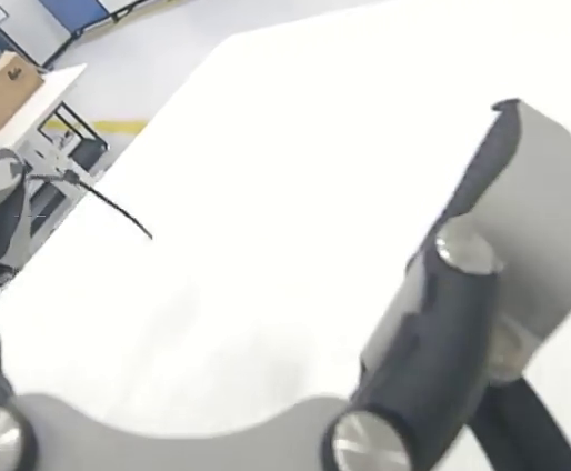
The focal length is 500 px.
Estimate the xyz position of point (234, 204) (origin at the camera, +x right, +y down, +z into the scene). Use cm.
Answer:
(-5.2, -3.4, 49.8)

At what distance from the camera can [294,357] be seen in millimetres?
363

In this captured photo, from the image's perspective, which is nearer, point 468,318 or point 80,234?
point 468,318

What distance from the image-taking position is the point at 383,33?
0.511 meters

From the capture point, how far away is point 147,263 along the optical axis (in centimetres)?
52.9

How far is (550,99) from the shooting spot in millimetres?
347

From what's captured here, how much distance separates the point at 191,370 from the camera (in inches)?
16.20

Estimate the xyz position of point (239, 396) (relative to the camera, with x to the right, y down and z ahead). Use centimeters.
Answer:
(-3.5, 10.2, 37.3)

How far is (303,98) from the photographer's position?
0.534m

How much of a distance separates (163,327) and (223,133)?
0.242m

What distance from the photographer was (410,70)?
45.3cm

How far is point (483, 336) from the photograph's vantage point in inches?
3.10

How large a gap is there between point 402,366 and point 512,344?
0.071 ft

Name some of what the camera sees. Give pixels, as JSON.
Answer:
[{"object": "zip tie", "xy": [116, 209]}]

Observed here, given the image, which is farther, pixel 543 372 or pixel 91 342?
pixel 91 342

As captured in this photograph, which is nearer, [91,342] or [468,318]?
[468,318]

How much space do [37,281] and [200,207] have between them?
0.286m

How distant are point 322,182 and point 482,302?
367 millimetres
